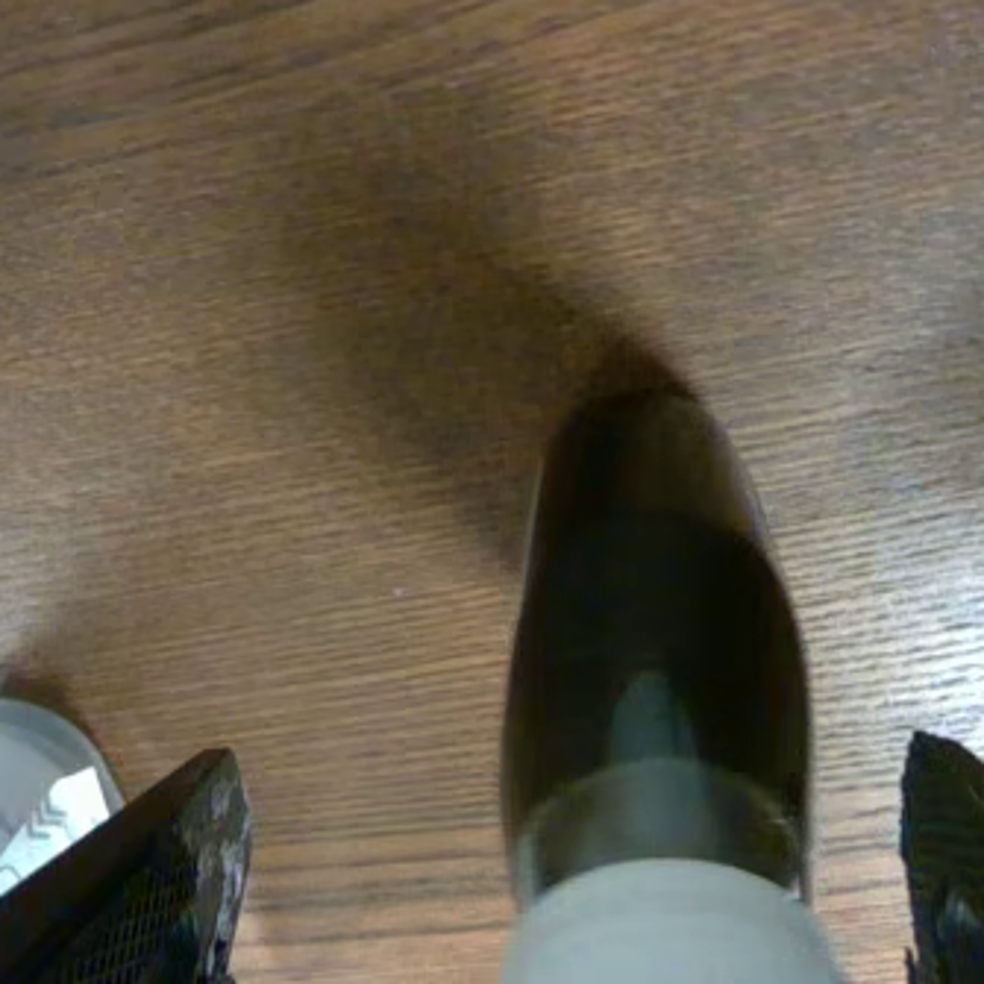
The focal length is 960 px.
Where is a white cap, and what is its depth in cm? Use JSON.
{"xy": [653, 920], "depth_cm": 7.2}
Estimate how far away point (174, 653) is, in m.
0.18
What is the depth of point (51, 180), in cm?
14.8
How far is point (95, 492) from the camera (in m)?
0.17
